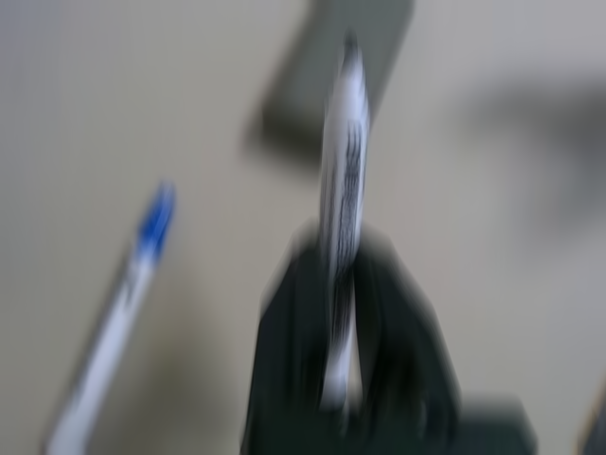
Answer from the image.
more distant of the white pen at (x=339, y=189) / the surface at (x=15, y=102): surface at (x=15, y=102)
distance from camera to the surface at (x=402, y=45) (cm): 27
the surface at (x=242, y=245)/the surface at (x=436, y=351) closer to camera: surface at (x=436, y=351)
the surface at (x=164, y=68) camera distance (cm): 24
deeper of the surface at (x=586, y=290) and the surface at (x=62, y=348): surface at (x=586, y=290)
